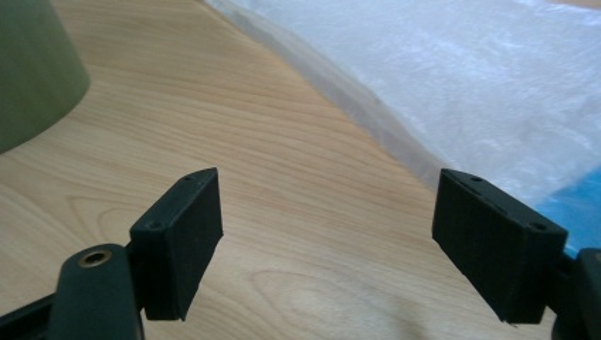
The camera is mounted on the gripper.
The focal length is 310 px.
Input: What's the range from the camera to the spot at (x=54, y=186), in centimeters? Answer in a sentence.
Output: The spot at (x=54, y=186) has a depth from the camera of 18.9 centimeters.
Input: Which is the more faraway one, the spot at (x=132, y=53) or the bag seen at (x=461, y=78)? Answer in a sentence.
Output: Given the spot at (x=132, y=53) and the bag seen at (x=461, y=78), the farther one from the lens is the spot at (x=132, y=53).
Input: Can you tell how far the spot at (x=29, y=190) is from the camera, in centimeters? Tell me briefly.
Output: The depth of the spot at (x=29, y=190) is 18.9 centimeters.
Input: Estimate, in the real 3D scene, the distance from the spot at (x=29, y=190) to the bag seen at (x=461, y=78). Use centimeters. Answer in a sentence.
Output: As the crow flies, the spot at (x=29, y=190) to the bag seen at (x=461, y=78) is 29.8 centimeters.
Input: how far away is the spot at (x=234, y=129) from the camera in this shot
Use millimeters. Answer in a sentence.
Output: The camera sees the spot at (x=234, y=129) at a depth of 211 millimeters.
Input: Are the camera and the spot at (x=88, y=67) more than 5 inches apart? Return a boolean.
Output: true
